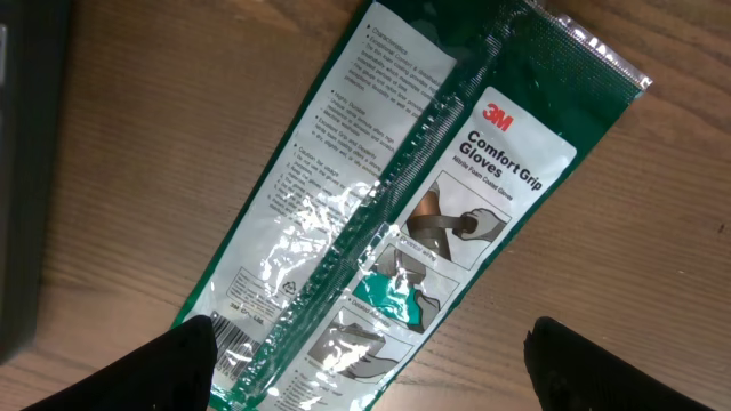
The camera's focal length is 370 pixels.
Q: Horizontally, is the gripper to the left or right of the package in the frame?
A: Left.
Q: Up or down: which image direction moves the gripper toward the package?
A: Up.
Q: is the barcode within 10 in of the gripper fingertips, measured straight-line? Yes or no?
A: Yes.
